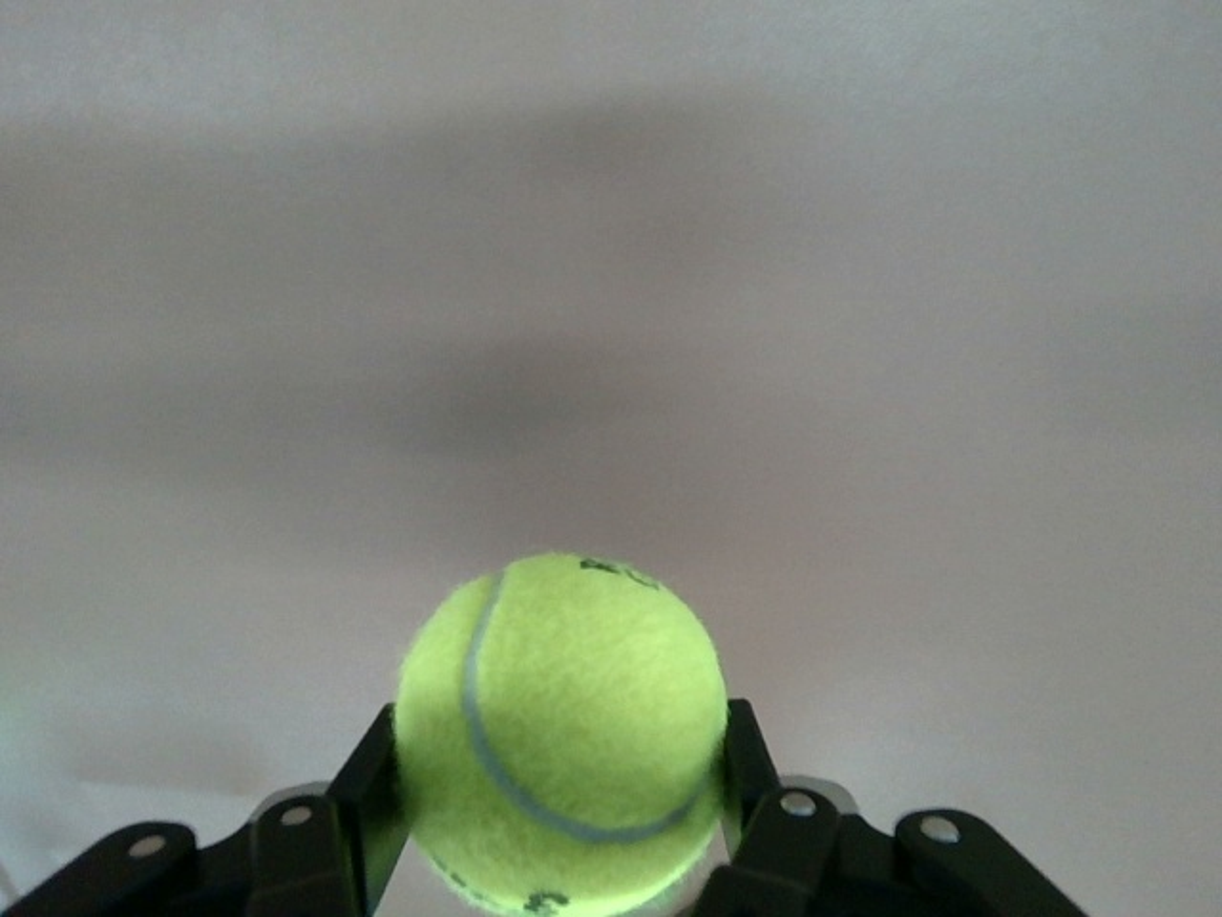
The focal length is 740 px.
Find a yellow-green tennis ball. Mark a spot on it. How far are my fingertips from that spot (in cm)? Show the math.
Where the fingertips would meet: at (566, 730), depth ≈ 16.4 cm
Yellow-green tennis ball: at (562, 705), depth ≈ 11.5 cm
Forward = object depth - fingertip depth = 11.5 - 16.4 = -4.9 cm
Right of the fingertips ≈ 0.2 cm
Down from the fingertips ≈ -2.2 cm
Total distance = √(forward² + right² + down²) = √((-4.9)² + 0.2² + (-2.2)²) = 5.4 cm
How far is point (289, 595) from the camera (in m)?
0.51
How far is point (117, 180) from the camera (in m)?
0.39
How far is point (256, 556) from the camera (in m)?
0.50
